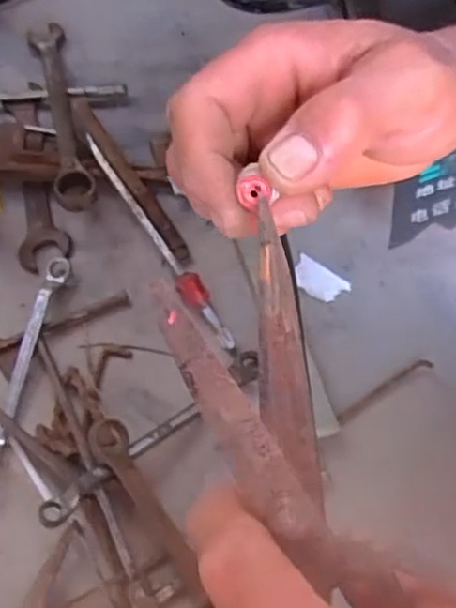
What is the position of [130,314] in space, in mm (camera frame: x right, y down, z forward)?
(-93, 10, 658)

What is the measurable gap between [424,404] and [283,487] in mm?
447

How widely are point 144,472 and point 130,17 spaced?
21.73 inches

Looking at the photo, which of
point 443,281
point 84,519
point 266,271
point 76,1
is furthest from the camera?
point 76,1

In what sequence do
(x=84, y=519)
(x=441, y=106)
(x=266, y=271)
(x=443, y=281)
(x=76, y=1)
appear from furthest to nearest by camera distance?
1. (x=76, y=1)
2. (x=443, y=281)
3. (x=84, y=519)
4. (x=441, y=106)
5. (x=266, y=271)

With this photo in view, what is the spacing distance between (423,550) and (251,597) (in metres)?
0.460

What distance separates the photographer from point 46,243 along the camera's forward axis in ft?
2.246

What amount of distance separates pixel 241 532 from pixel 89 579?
41.2 cm

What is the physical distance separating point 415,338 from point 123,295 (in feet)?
0.906

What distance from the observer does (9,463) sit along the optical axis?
1.980 ft

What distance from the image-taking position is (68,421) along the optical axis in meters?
0.604

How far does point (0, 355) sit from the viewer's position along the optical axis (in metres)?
0.634

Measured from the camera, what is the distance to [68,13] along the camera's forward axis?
821mm

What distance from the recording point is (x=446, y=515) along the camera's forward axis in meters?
0.602

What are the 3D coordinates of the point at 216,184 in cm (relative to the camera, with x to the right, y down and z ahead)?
(-0.4, -3.9, 22.5)

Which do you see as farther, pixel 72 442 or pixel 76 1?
pixel 76 1

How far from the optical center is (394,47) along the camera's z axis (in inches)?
9.15

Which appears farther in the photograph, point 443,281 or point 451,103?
point 443,281

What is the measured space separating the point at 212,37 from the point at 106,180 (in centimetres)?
23.6

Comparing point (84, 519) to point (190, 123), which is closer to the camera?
point (190, 123)

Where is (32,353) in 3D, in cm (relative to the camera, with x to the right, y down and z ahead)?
(-18.0, 4.5, 63.1)

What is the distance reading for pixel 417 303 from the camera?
0.655m

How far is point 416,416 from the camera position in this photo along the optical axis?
2.024ft
